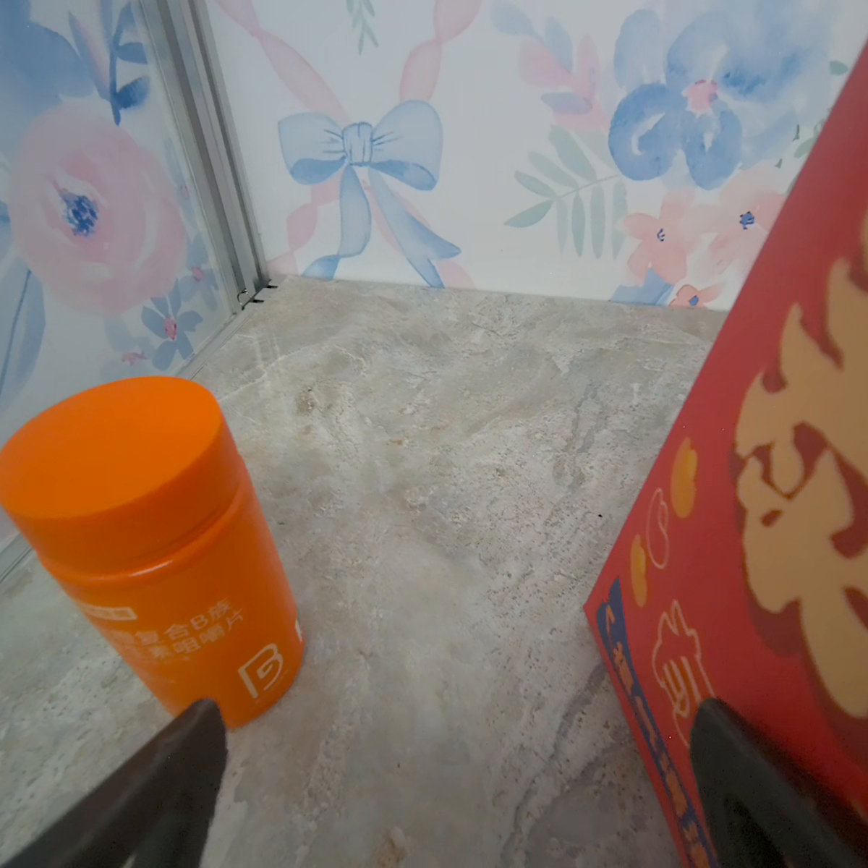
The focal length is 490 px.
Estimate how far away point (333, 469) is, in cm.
26.8
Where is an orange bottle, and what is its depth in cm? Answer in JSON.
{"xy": [120, 477], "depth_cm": 11.2}
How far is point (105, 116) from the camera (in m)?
0.331
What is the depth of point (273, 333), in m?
0.372
